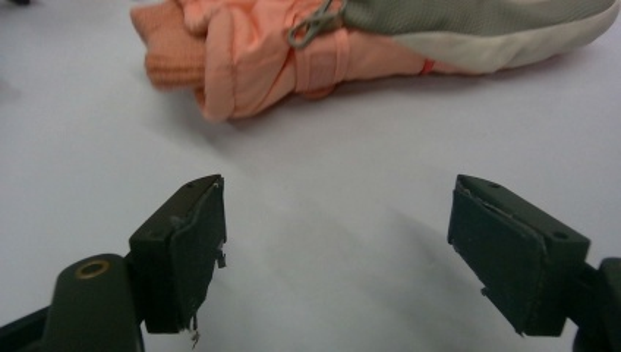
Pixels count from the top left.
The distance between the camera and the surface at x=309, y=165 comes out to 150 millimeters.
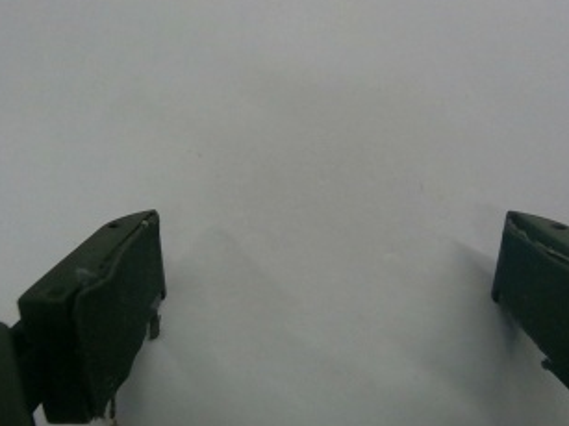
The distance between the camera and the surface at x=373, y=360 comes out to 106 millimeters.
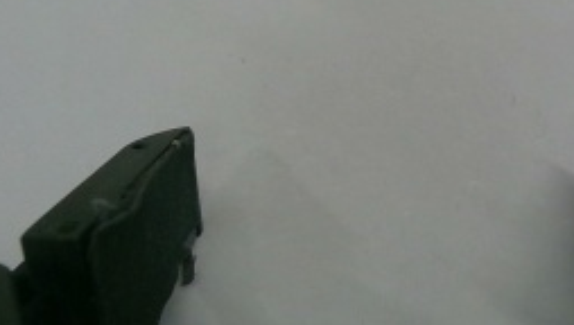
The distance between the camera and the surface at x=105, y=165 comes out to 85 millimeters.
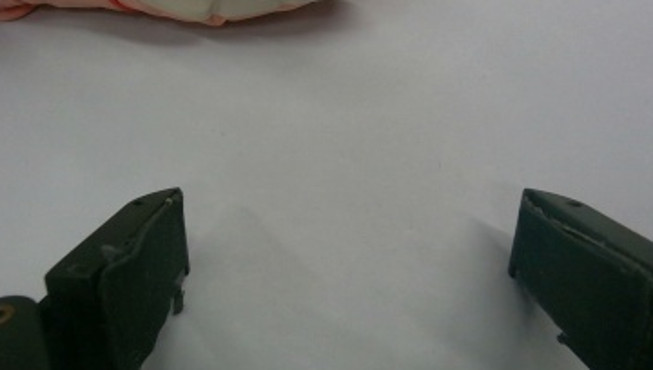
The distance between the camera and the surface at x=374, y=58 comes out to 151 millimeters.
